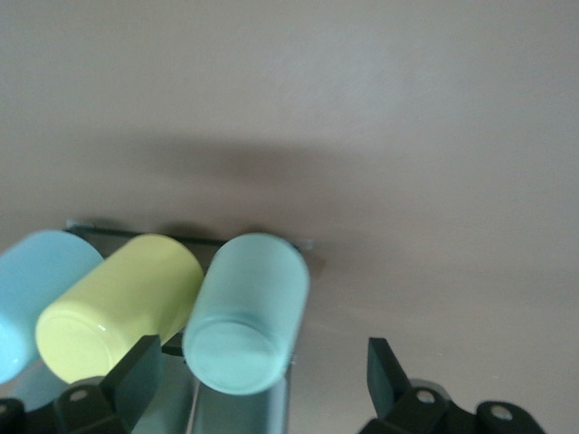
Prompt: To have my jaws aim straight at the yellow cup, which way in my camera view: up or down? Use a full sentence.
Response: In the camera picture, the vertical way to aim at the yellow cup is up.

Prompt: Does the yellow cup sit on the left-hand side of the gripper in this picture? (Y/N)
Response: Y

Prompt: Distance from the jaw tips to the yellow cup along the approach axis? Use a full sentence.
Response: The fingertips would come level with the yellow cup after a forward move of 4.7 centimetres.

